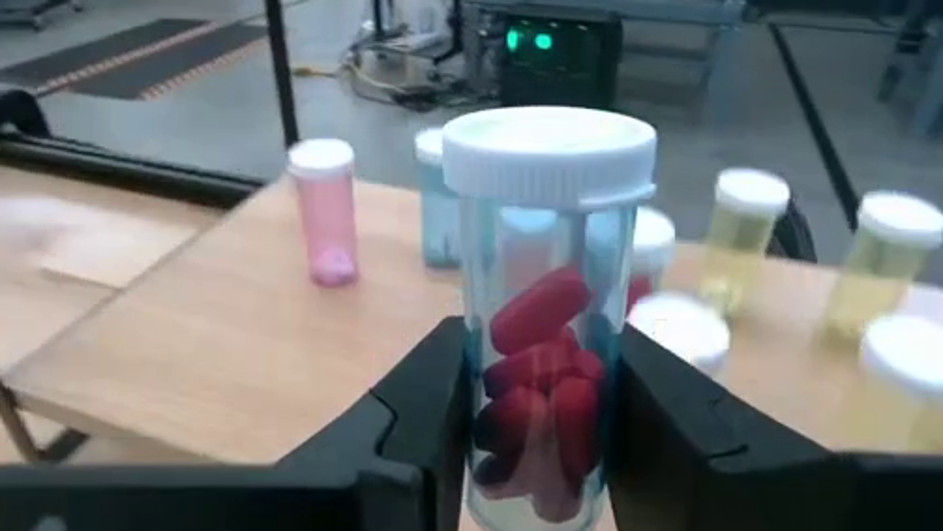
Input: Determine whether the pink bottle at 321,158 or the small medicine bottle at 913,396 is closer to the gripper's fingertip.
Output: the small medicine bottle
